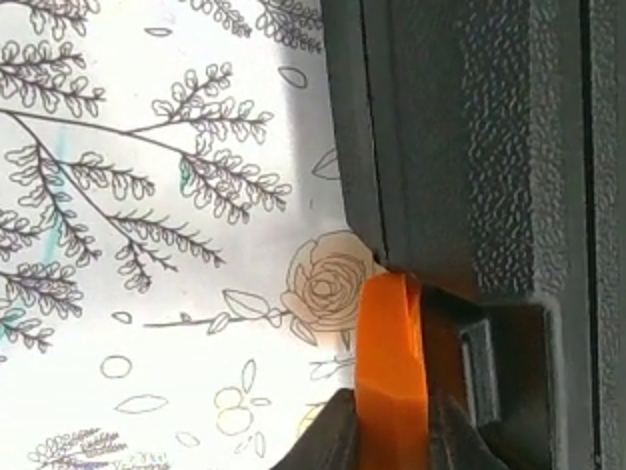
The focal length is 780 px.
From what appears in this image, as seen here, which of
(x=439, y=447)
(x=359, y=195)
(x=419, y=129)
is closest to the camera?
(x=439, y=447)

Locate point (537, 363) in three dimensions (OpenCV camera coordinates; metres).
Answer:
(0.041, 0.023, 0.136)

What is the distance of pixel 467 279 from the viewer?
0.13m

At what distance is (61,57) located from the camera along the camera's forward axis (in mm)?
157

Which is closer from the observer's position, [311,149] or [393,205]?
[393,205]

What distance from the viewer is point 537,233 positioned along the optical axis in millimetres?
125

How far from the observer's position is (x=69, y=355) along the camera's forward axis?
172 mm

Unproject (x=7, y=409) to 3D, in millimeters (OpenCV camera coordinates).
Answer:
(-64, 37, 170)

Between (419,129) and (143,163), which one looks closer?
(419,129)

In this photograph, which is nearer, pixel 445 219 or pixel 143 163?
pixel 445 219

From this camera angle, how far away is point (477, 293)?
5.20 inches

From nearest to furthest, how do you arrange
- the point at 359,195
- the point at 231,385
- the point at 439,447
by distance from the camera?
the point at 439,447 → the point at 359,195 → the point at 231,385

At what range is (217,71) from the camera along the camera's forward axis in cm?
16.7

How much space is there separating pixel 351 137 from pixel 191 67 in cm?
3.5

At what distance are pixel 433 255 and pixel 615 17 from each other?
0.163 ft

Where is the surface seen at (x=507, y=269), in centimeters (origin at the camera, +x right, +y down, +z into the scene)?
(3.3, 0.6, 12.8)

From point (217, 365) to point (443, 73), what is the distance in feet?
0.30

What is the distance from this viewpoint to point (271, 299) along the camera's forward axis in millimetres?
185

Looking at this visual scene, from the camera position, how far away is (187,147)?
6.67 inches

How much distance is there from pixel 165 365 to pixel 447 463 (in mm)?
93

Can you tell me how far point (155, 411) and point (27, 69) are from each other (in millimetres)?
78

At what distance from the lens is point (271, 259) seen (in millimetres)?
182

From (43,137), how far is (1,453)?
0.225 feet
